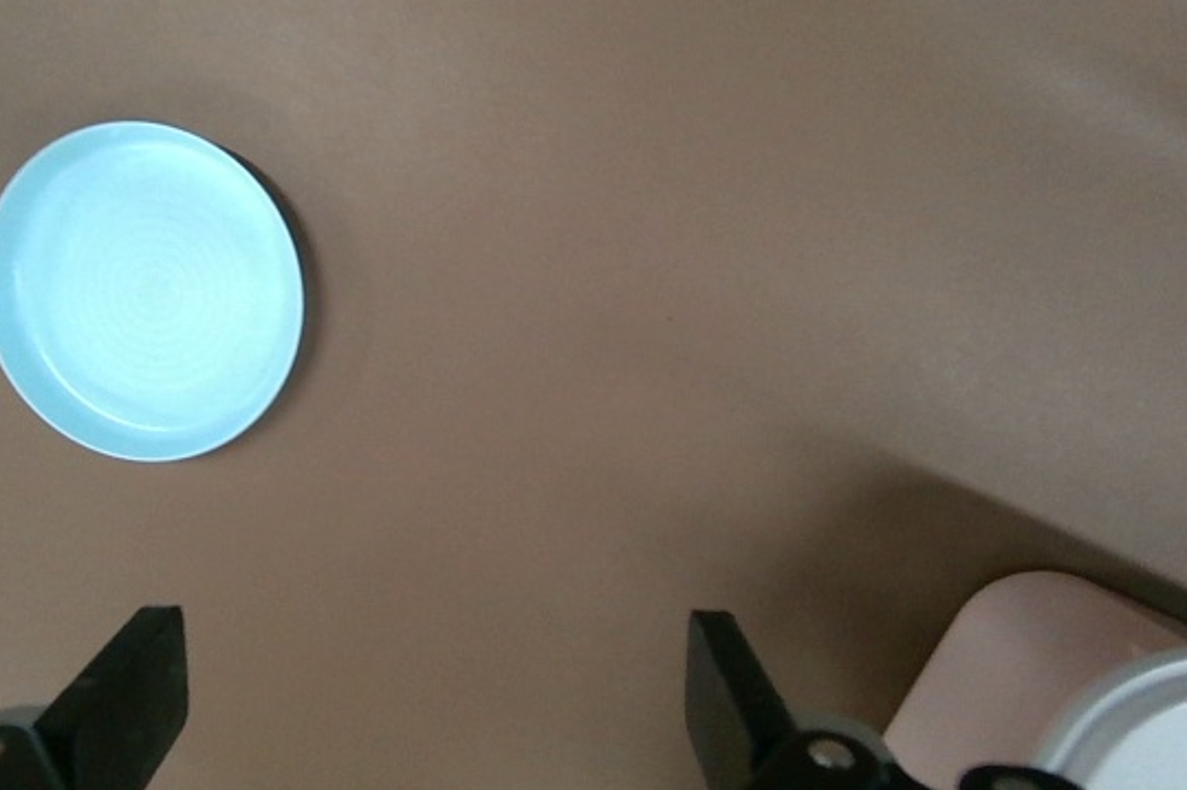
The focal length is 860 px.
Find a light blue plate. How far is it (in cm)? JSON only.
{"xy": [142, 298], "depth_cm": 47.7}
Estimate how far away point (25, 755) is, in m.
0.103
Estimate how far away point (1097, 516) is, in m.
0.441
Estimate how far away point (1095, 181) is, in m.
0.418
